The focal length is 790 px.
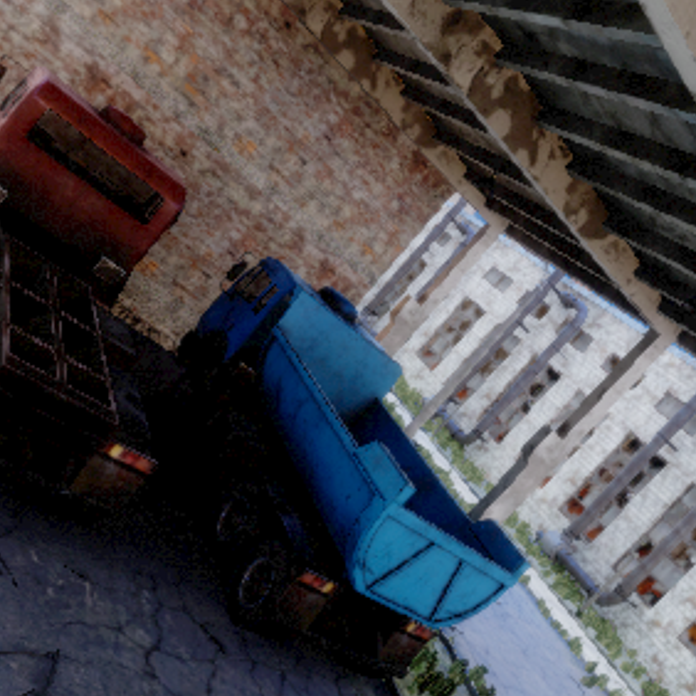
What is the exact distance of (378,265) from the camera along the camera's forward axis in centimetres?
2082

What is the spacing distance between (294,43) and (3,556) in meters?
13.0

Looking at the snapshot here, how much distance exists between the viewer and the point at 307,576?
1036cm

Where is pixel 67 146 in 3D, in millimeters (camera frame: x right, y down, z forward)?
(-5557, -3972, 17579)

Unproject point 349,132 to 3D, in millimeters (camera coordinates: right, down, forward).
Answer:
(174, -4912, 19204)

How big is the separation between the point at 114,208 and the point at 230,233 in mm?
5009

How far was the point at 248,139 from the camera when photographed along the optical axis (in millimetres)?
18594

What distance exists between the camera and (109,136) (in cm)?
1409

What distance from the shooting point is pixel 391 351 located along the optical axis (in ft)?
69.2

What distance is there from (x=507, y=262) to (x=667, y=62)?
43067 mm

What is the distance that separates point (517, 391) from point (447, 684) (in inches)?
1150

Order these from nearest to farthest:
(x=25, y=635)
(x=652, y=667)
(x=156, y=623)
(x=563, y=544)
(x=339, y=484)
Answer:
(x=25, y=635)
(x=156, y=623)
(x=339, y=484)
(x=652, y=667)
(x=563, y=544)

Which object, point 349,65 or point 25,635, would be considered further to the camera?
point 349,65

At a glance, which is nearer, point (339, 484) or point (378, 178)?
point (339, 484)

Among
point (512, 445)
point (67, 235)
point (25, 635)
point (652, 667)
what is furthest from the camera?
point (512, 445)

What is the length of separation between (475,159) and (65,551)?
11507mm

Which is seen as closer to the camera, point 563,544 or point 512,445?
point 563,544

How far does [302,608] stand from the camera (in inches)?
415

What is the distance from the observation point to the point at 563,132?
11.2m

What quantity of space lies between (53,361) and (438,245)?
48.9 meters

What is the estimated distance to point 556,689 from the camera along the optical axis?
736 inches

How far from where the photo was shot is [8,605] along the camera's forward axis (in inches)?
324

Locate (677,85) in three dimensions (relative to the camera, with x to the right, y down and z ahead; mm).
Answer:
(3422, -2669, 8087)
